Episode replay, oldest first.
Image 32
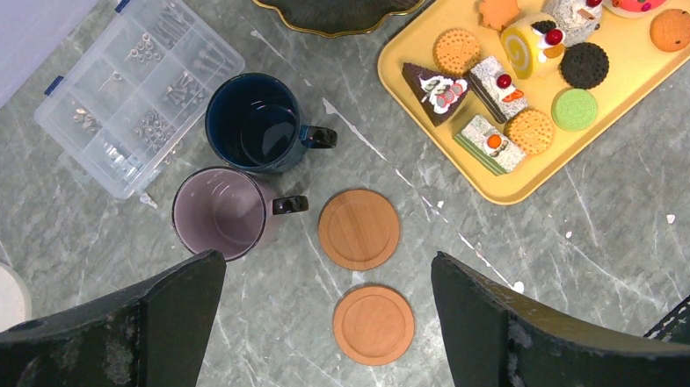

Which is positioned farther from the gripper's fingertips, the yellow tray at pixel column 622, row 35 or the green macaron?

The yellow tray.

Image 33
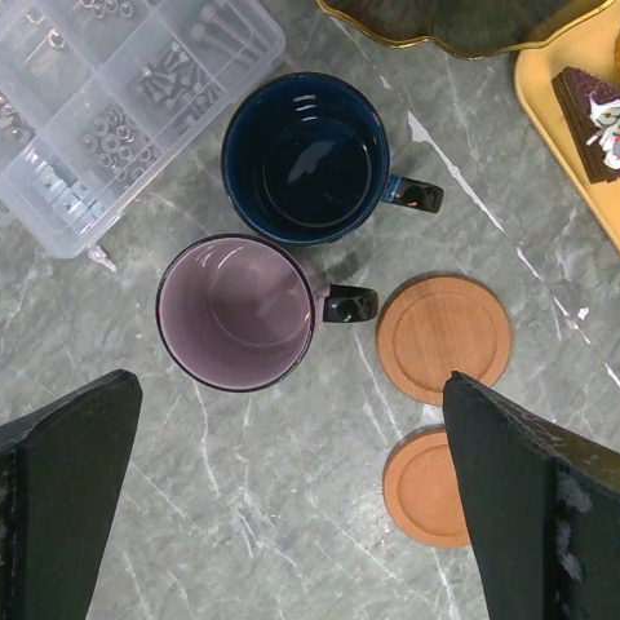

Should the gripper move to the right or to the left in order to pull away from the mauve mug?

Right.

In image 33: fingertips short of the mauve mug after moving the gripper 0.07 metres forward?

Yes.

